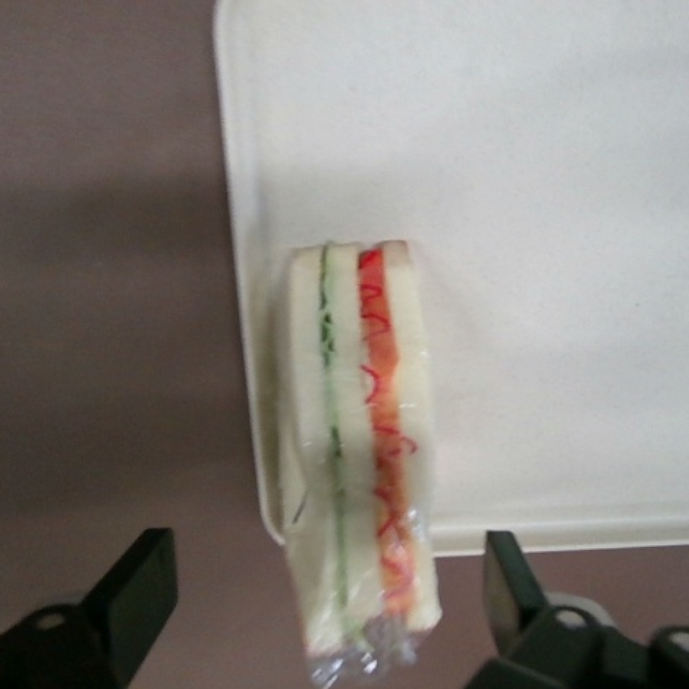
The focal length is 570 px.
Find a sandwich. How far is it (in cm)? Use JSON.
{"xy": [355, 455], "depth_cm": 20.0}
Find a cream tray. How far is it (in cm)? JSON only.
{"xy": [607, 220], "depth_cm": 24.1}
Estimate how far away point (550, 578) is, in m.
0.319
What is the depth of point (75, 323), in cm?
24.6
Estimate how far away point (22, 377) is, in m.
0.254
